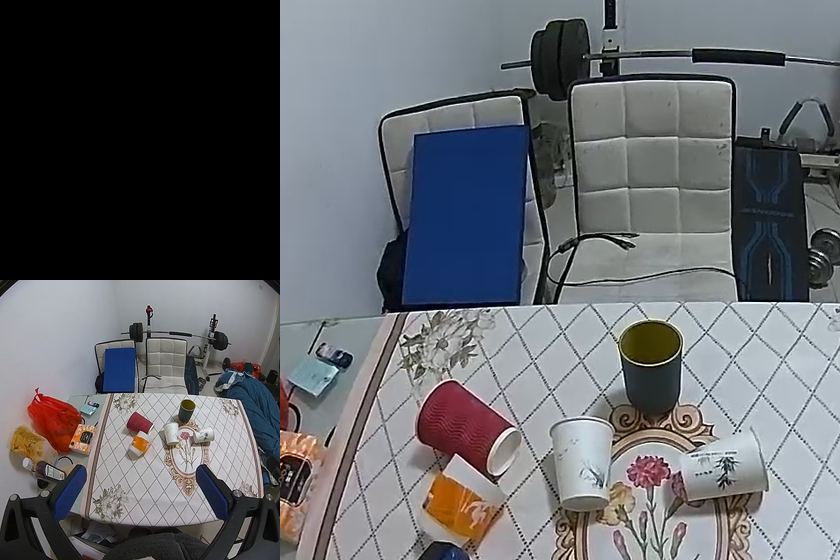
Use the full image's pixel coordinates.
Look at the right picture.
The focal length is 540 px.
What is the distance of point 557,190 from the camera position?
249.5 cm

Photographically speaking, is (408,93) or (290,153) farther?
(408,93)

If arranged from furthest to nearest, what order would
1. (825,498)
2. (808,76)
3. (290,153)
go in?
(808,76) > (290,153) > (825,498)

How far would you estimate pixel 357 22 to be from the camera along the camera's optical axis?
1178 mm

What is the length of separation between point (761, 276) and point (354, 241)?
1.23 meters

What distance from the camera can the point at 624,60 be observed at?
2.07 metres

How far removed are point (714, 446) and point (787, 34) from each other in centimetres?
204.8

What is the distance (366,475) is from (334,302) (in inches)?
25.65

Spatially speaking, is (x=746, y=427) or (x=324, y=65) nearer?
(x=746, y=427)

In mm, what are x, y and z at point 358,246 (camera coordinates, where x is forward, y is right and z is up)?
(1316, -512, 103)

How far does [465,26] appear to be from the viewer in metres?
1.81

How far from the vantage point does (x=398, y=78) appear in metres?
1.43

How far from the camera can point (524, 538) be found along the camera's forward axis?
21.86 inches

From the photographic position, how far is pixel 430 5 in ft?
5.04

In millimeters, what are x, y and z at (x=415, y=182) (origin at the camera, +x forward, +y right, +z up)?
(1336, -369, 252)

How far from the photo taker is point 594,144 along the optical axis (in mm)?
1333

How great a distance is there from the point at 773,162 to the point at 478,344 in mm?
1686
